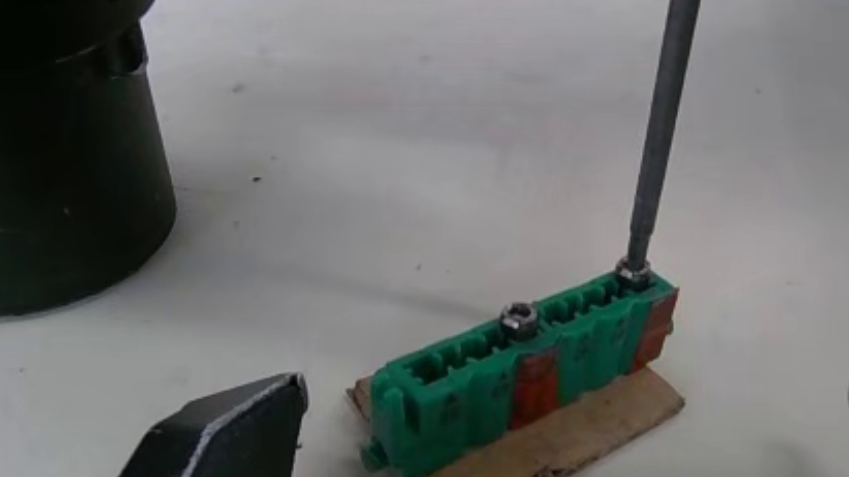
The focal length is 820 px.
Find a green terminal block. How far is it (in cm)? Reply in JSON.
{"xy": [447, 399], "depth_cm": 10.1}
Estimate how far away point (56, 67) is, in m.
0.104
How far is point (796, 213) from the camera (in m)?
0.169
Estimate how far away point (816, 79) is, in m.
0.217
